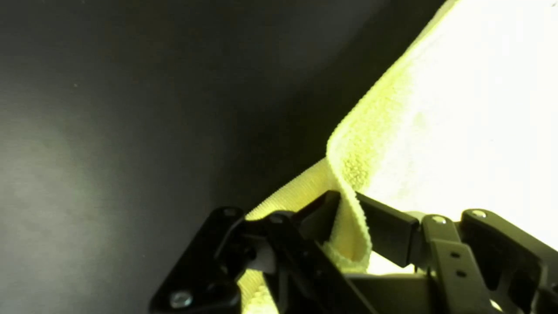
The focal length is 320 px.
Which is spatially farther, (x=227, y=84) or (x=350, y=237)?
(x=227, y=84)

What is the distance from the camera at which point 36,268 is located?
204 millimetres

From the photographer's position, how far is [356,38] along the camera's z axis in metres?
0.202

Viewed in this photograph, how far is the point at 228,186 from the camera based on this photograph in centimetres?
21.1

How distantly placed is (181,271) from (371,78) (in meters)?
0.168

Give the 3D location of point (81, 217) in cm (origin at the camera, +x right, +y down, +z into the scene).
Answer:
(-12.5, 3.7, 20.1)

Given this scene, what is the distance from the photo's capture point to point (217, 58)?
19.2 centimetres

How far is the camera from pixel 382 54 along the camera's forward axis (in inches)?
8.13

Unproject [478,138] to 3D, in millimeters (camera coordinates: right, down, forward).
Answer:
(130, -13, 211)

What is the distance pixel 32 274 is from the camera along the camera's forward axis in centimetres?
20.5

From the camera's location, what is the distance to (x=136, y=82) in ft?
0.617

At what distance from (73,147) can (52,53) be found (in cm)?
5.4

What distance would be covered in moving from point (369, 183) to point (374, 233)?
56mm

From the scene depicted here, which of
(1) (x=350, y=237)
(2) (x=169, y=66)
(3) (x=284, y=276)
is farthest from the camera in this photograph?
(2) (x=169, y=66)

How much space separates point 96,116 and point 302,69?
12.7 centimetres

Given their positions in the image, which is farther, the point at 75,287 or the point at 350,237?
the point at 75,287

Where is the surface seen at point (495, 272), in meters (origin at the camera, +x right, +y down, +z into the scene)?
(0.076, 0.040, 0.113)

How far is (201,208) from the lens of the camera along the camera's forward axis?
0.211 meters

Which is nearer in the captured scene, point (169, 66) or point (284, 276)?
point (284, 276)

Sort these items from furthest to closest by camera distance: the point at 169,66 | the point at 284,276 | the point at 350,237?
the point at 169,66 → the point at 350,237 → the point at 284,276

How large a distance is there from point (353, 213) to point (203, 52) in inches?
4.96

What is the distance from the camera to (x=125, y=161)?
7.79 inches

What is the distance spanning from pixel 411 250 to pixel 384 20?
158mm
